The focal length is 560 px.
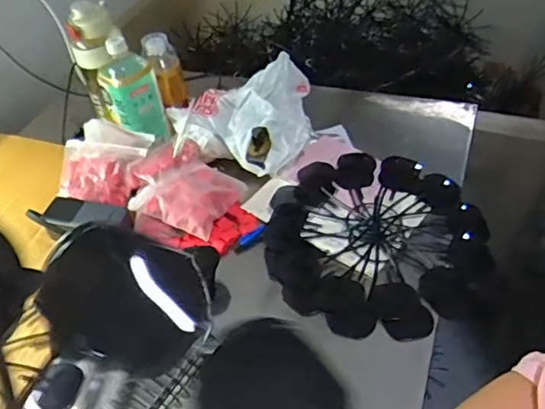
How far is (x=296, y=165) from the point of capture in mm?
945

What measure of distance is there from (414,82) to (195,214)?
83.3 centimetres

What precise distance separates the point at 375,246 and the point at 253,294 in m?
0.388

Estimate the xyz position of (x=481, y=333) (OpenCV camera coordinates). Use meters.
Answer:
(0.546, 0.338, 1.459)

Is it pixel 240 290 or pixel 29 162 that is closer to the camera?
pixel 29 162

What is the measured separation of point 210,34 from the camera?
1.905 m

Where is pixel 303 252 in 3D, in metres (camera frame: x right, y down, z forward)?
(0.047, 0.073, 0.851)

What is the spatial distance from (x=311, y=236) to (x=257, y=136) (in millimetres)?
232

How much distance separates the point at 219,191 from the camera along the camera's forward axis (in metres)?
0.878

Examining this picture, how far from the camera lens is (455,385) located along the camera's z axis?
1.480 metres

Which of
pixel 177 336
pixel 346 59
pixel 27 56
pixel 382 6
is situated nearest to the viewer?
pixel 177 336

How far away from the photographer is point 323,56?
54.66 inches

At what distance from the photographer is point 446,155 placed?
112.7cm

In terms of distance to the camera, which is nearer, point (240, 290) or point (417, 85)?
point (240, 290)

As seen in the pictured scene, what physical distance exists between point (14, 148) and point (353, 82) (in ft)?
2.515

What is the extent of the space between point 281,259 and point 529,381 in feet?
1.497

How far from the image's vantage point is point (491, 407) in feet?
1.425

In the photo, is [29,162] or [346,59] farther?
[346,59]

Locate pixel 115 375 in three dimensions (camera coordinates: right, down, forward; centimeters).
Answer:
(-19.7, 21.5, 69.9)

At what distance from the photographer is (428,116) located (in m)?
1.091

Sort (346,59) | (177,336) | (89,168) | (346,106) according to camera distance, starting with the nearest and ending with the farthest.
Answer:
(177,336) < (89,168) < (346,106) < (346,59)

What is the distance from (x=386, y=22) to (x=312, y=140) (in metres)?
0.917

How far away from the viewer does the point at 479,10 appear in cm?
175.4
